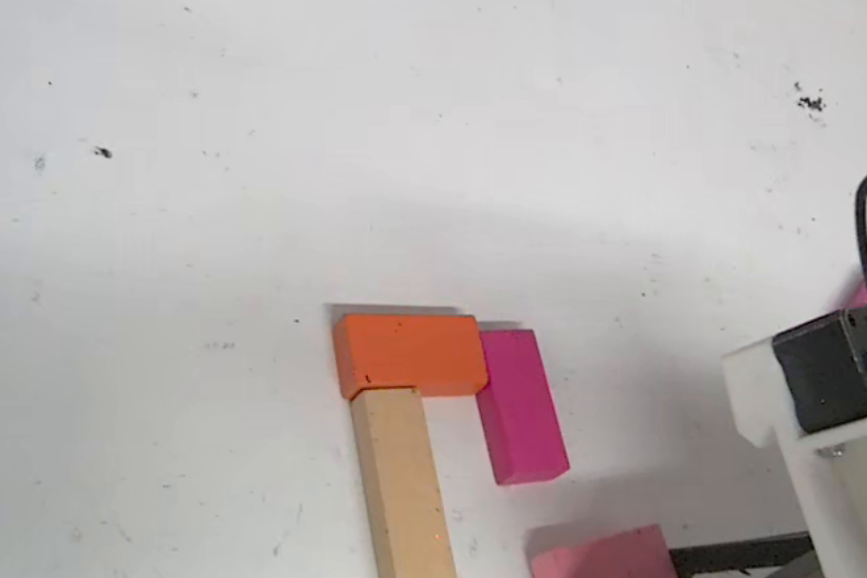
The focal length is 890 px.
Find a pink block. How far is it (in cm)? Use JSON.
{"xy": [516, 409], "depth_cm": 36.5}
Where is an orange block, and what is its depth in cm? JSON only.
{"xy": [421, 355], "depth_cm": 35.5}
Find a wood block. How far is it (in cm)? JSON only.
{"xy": [394, 453], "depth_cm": 33.2}
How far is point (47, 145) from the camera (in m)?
0.34
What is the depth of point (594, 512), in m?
0.38
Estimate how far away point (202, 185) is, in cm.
36.0
